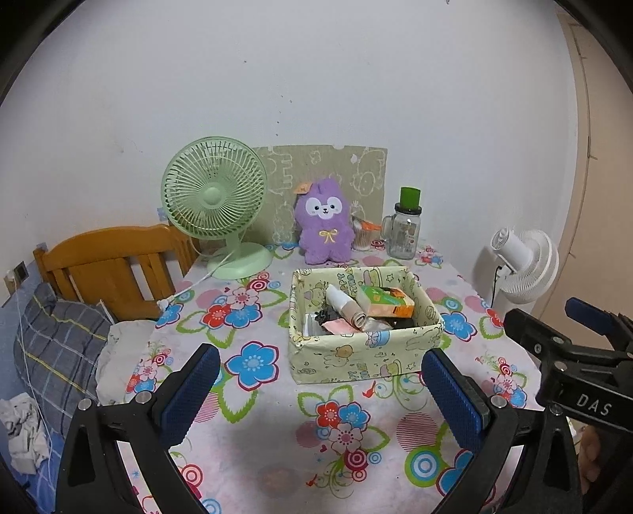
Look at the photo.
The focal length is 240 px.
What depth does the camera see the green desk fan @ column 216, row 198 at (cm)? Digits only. 40.6
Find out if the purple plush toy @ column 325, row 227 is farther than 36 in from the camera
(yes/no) No
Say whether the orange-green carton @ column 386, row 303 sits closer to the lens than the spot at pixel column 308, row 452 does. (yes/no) No
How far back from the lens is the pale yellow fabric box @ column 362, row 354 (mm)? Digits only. 280
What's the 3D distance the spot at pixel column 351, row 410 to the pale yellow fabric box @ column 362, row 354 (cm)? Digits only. 8.2
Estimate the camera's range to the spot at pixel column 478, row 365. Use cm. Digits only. 32.2
